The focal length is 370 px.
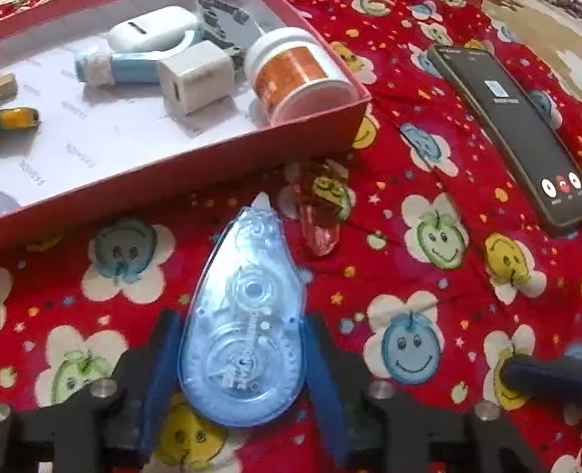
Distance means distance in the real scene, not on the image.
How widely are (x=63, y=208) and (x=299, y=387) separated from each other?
10.4 cm

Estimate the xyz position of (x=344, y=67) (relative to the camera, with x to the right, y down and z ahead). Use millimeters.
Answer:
(27, -78, 156)

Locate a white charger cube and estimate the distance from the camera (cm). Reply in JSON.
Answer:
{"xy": [194, 83], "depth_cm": 15.4}

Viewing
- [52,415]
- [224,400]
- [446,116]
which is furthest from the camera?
[446,116]

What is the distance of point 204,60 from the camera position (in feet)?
0.503

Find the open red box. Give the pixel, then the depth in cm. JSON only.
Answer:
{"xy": [138, 173], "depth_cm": 11.6}

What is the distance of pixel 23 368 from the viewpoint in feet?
0.337

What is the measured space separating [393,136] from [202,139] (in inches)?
3.83

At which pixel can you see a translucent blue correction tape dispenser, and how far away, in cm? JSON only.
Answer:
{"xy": [245, 317], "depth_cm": 11.4}

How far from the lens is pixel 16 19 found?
162 mm

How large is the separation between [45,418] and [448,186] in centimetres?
18.2

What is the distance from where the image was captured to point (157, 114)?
0.545 feet

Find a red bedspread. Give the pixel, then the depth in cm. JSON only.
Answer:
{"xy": [402, 272], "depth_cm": 14.7}

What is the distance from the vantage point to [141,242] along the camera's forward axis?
13.4 centimetres

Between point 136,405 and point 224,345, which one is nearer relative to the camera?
point 136,405

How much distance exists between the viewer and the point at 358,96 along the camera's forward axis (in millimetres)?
149

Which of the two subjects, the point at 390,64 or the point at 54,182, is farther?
the point at 390,64

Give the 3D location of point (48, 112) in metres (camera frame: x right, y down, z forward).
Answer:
(-0.131, -0.068, 0.158)

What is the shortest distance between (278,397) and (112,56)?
17.8 centimetres

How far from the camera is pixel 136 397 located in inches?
2.94

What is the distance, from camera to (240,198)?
0.495ft

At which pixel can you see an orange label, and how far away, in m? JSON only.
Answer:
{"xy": [296, 74], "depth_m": 0.136}

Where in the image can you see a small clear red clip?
(322, 204)
